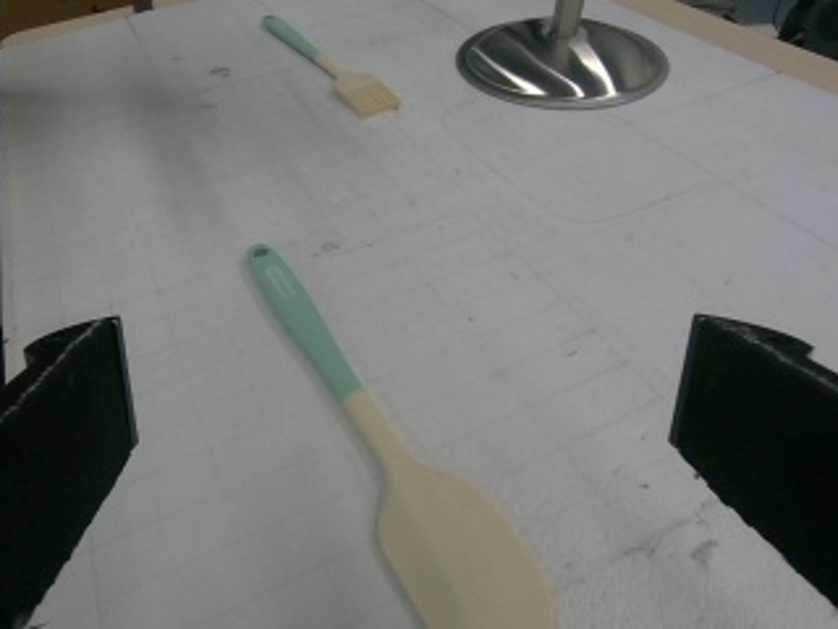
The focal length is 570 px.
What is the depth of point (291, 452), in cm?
21.4
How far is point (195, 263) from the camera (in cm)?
29.3
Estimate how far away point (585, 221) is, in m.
0.292
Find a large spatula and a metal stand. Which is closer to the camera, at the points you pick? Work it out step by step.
Large spatula: at (454, 549), depth ≈ 18.5 cm
Metal stand: at (561, 61), depth ≈ 39.6 cm
Compare the depths: 18.5 < 39.6
Closer to the camera: large spatula
